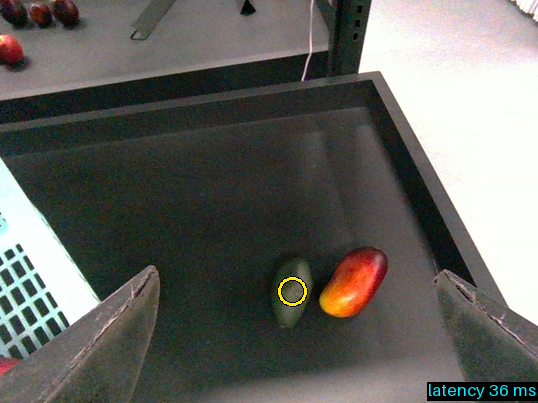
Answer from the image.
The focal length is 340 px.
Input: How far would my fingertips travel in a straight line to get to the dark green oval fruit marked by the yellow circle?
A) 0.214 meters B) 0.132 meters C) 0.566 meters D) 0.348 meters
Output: D) 0.348 meters
